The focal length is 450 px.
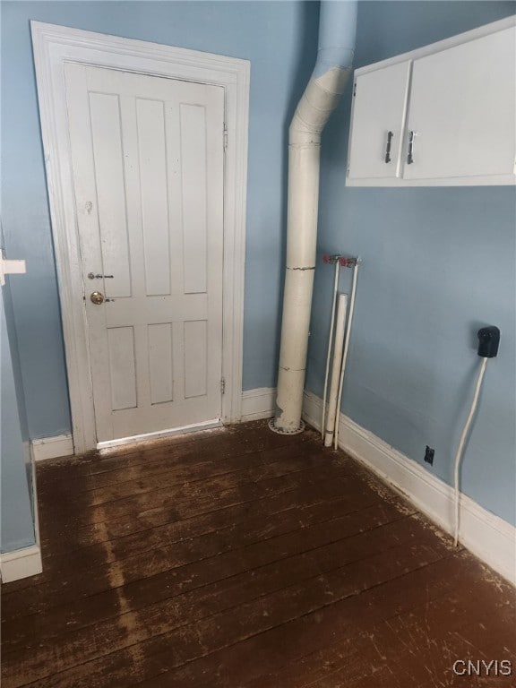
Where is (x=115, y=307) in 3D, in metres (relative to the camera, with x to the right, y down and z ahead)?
(-0.79, -0.20, 2.47)

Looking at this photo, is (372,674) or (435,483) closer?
(372,674)

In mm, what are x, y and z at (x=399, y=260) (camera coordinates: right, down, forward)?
(698, -415, 2219)

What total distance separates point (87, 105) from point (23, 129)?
318 mm

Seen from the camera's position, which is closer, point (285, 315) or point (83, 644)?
point (83, 644)

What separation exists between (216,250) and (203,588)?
1751mm

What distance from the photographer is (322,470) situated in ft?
8.29

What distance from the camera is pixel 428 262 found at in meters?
2.06

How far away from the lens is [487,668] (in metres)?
1.48

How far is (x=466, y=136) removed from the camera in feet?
5.24

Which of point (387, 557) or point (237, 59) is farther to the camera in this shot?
point (237, 59)

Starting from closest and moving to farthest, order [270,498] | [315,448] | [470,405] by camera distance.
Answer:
[470,405] < [270,498] < [315,448]

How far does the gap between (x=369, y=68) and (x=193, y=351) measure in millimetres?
1733

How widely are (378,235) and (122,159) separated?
1.37 metres

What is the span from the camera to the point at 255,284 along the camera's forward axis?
2836 millimetres

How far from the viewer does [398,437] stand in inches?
92.3

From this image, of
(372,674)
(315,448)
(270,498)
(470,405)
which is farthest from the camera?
(315,448)

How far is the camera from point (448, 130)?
1657mm

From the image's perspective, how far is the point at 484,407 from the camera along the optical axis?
73.2 inches

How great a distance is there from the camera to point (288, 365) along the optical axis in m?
2.83

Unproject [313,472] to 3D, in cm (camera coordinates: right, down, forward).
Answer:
(31, 72, 251)

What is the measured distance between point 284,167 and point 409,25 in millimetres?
921

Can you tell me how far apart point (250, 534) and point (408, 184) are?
65.6 inches
